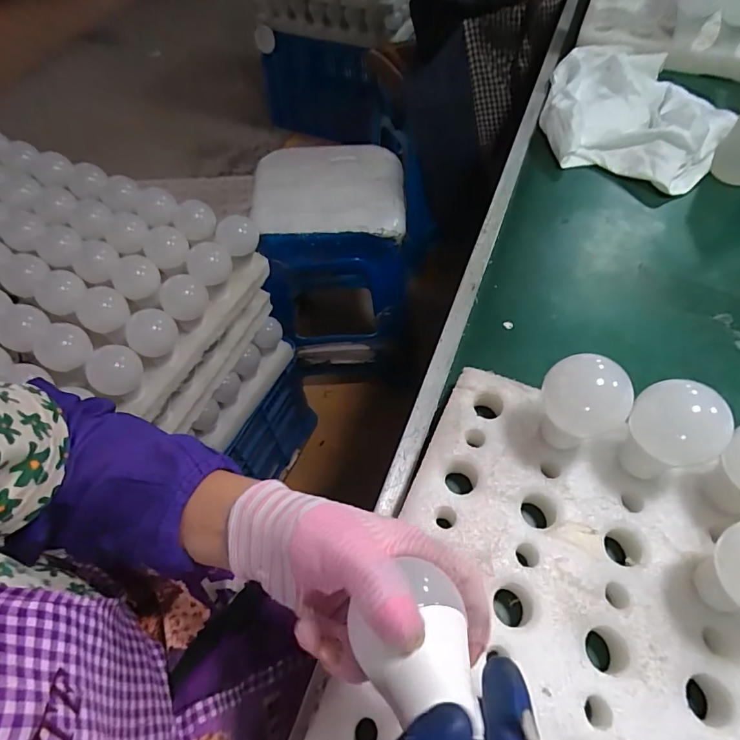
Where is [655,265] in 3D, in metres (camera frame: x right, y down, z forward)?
(0.323, -0.119, 0.523)

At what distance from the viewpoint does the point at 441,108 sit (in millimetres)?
1094

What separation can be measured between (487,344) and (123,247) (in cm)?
49.8

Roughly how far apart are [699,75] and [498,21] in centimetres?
46.4

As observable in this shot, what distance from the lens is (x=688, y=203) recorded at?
0.573 metres

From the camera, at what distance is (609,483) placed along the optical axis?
35.5 centimetres

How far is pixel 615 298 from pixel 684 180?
0.225 meters

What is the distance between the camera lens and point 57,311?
1.927 ft

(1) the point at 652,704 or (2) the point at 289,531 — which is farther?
(1) the point at 652,704

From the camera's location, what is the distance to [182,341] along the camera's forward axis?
0.643 m

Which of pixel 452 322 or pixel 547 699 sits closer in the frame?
pixel 547 699

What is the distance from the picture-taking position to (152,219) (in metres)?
0.652

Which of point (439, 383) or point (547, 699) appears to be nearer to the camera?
point (547, 699)

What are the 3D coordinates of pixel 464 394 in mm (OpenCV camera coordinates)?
(82, 22, 399)

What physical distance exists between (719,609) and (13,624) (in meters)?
0.410

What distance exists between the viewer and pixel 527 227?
56.3 cm

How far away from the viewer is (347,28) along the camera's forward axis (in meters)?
1.398

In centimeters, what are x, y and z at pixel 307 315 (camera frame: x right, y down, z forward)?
(-16.2, -14.0, 118.5)

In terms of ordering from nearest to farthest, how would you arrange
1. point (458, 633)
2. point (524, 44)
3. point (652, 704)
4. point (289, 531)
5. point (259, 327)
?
1. point (458, 633)
2. point (289, 531)
3. point (652, 704)
4. point (259, 327)
5. point (524, 44)

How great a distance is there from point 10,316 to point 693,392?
0.709 meters

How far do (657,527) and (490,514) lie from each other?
12.0cm

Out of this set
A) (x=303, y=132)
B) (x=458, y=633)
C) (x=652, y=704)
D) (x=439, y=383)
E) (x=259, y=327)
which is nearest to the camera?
(x=458, y=633)

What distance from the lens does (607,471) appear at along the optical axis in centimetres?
35.9
